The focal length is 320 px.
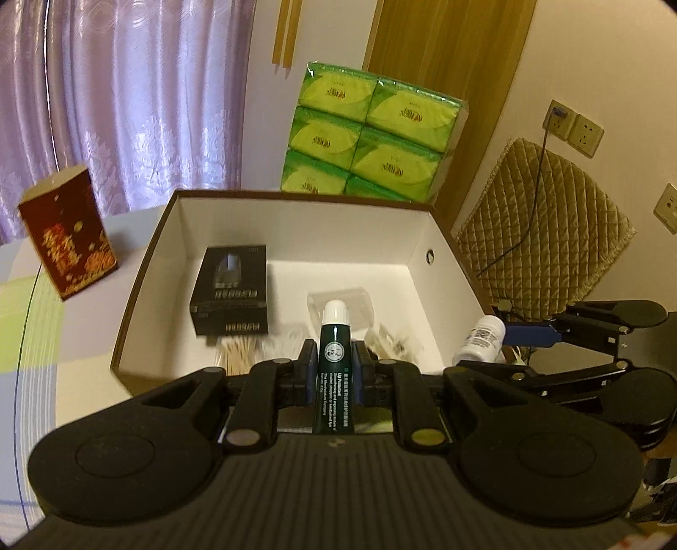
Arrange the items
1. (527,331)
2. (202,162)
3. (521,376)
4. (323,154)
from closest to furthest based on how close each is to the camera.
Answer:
(521,376), (527,331), (323,154), (202,162)

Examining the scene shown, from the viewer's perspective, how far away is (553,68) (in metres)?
0.57

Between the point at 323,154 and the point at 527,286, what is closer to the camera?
the point at 323,154

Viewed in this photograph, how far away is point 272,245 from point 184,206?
131 mm

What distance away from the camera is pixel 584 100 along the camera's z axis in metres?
0.53

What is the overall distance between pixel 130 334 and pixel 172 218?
0.559 feet

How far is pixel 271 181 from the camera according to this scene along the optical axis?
108.0 centimetres

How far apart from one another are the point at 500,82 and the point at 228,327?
88.5cm

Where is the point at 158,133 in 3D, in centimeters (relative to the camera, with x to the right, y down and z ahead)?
(-74.2, -56.5, 104.9)

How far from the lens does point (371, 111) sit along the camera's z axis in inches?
17.23

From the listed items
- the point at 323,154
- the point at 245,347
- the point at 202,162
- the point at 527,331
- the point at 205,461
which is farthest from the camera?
the point at 202,162

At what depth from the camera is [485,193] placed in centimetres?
82.0

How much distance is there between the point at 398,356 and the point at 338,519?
0.977 ft

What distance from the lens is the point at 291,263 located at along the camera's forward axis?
0.45 m

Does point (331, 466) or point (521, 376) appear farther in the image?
point (521, 376)

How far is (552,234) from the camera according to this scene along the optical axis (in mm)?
668

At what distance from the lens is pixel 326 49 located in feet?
1.91

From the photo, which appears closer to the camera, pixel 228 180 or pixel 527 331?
pixel 527 331

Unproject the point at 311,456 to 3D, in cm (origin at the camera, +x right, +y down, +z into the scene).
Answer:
(-0.6, 3.7, 5.5)

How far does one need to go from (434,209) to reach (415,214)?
0.093 feet

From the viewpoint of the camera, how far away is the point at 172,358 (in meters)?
0.31

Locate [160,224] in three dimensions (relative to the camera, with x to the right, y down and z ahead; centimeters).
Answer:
(-19.3, -5.0, 29.8)

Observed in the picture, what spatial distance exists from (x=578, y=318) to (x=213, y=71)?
4.328 ft
